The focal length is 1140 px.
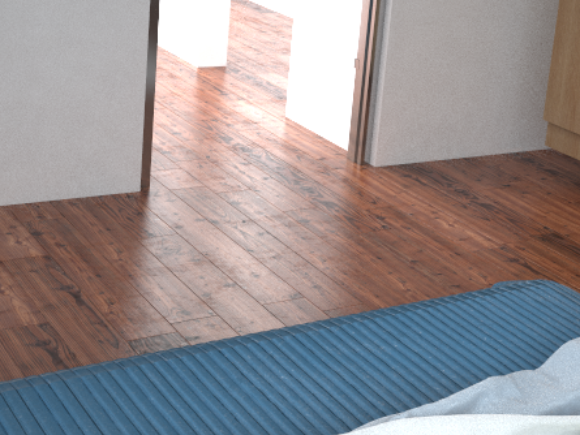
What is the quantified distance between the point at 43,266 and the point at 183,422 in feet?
4.68

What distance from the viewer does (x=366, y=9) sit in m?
4.21

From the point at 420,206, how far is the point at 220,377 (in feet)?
6.47

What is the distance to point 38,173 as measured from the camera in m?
3.73

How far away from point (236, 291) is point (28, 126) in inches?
36.9

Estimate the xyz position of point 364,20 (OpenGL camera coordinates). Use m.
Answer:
(0.28, 0.74, -4.23)

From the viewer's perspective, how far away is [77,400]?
6.62ft

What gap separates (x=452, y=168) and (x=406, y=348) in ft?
7.35

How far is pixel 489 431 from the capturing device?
6.00 feet

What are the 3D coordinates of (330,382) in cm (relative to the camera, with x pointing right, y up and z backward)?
(8, -30, -212)

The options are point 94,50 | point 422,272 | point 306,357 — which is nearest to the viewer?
point 306,357

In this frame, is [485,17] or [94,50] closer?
[94,50]

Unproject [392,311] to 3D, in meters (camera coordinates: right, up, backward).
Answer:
(0.22, -0.20, -2.43)

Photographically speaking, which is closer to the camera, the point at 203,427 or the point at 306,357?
the point at 203,427

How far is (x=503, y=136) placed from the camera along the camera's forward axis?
4.64m

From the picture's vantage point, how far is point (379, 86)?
428cm

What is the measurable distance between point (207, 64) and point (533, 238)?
8.07 ft

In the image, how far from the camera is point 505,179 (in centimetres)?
435

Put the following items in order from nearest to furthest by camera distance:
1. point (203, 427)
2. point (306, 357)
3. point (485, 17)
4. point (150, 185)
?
1. point (203, 427)
2. point (306, 357)
3. point (150, 185)
4. point (485, 17)

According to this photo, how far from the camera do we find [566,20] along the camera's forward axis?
416 centimetres

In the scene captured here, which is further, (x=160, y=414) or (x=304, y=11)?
(x=304, y=11)

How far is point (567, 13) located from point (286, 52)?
7.55ft

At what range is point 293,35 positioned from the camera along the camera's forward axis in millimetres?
4821
